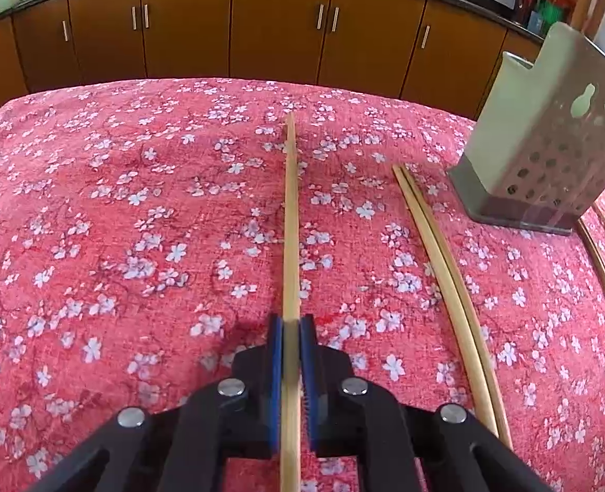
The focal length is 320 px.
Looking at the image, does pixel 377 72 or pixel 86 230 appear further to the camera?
pixel 377 72

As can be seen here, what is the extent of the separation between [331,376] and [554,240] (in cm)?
22.5

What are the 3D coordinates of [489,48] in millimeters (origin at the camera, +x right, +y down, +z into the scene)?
(838, -869, 1040)

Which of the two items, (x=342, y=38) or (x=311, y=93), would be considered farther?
(x=342, y=38)

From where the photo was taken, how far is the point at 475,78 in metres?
1.169

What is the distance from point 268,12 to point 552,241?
1.238 metres

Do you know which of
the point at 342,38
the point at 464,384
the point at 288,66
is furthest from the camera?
the point at 288,66

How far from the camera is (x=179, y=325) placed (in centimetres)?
12.1

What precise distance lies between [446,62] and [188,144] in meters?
1.380

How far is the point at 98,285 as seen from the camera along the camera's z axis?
0.125 m

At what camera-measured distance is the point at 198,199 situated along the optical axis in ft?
0.547

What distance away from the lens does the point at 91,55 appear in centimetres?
102.0

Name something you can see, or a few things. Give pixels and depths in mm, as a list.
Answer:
- perforated grey utensil holder [550, 136]: 138 mm
- red floral tablecloth [106, 246]: 138 mm
- bamboo chopstick [290, 219]: 162 mm

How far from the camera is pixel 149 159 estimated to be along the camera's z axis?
0.182 meters

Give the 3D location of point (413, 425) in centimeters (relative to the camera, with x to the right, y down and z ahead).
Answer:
(2.9, 4.6, 7.0)

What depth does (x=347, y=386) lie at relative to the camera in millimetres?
78

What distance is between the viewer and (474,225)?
0.188 metres

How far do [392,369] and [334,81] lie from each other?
134.6 centimetres
